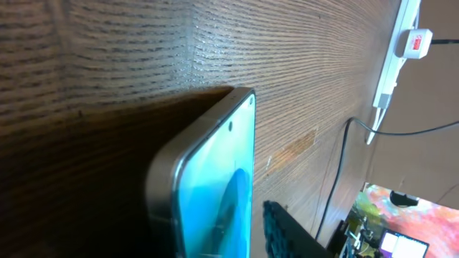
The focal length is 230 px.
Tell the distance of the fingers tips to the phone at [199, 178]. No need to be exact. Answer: Approximately 0.04 metres.
